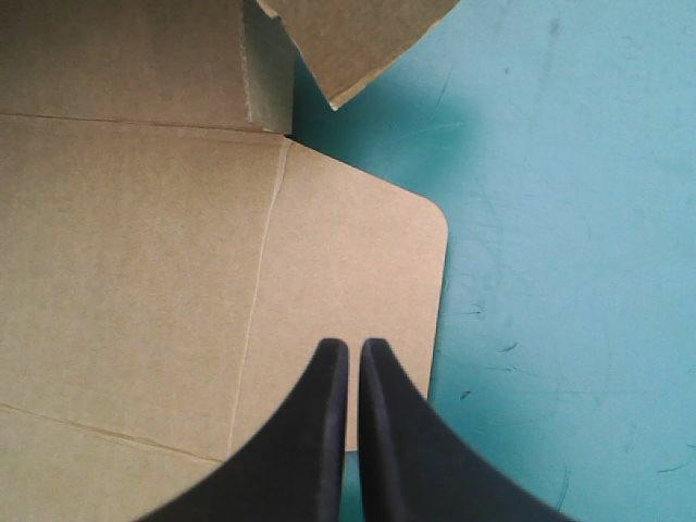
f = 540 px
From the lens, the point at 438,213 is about 29.7 cm away.
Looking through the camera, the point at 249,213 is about 31.6 cm away.
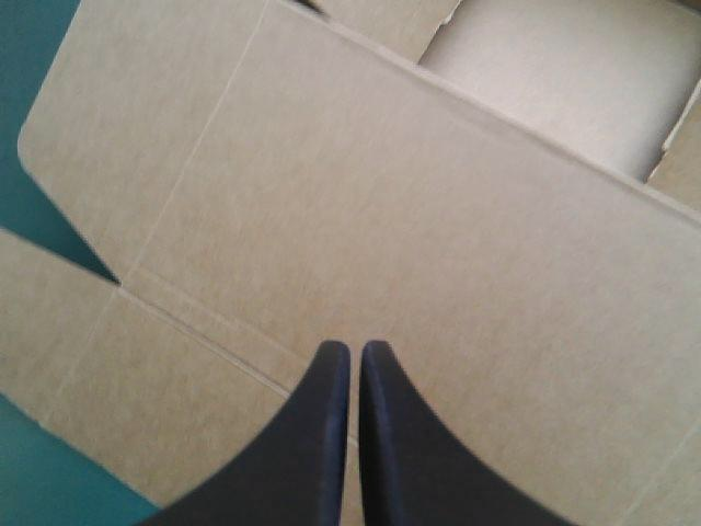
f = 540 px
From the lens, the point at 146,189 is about 35.1 cm away.
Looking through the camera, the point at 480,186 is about 30.8 cm away.
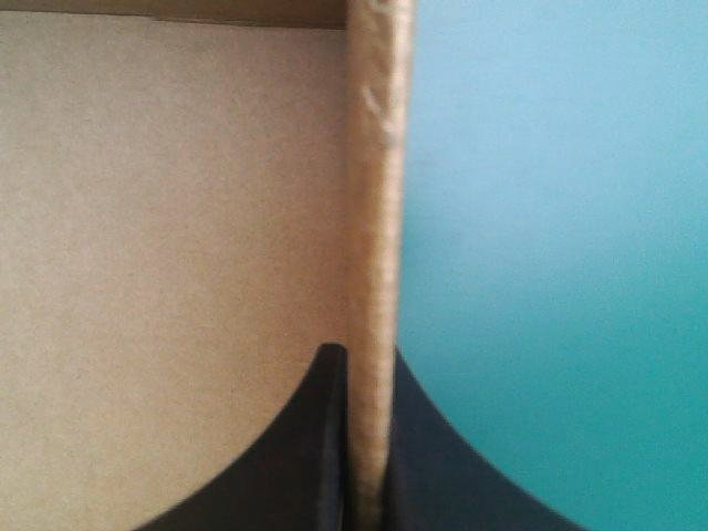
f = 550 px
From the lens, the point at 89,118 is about 17.8 cm away.
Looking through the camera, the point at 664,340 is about 21.7 cm away.
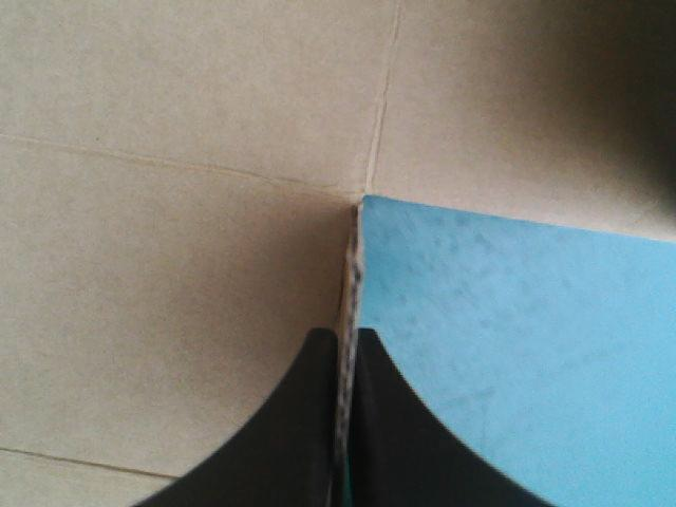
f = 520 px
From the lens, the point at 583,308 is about 19.7 cm away.
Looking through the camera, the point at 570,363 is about 19.8 cm away.
